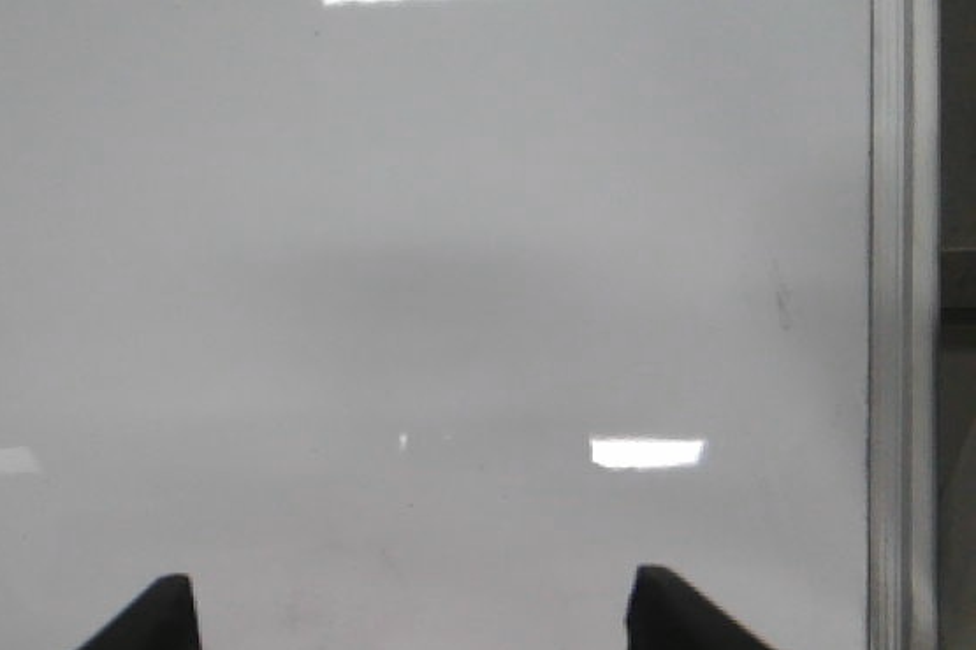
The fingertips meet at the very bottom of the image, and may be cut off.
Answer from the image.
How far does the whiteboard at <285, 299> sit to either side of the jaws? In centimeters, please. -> left by 4.3 cm
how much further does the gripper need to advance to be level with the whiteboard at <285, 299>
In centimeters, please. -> 18.6 cm
